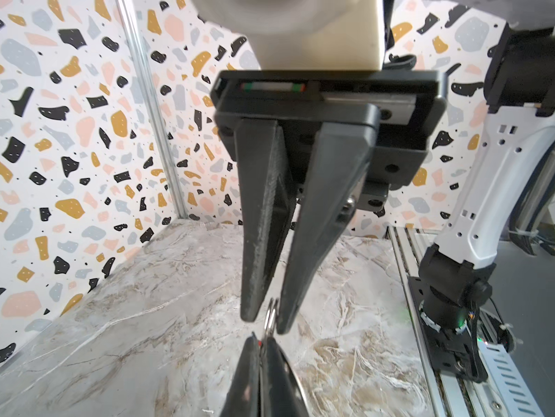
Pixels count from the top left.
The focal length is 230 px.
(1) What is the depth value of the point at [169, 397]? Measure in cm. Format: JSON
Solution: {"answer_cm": 34.1}
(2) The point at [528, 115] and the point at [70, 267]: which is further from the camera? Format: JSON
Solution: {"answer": "point at [70, 267]"}
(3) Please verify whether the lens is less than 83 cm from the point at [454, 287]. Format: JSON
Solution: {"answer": true}
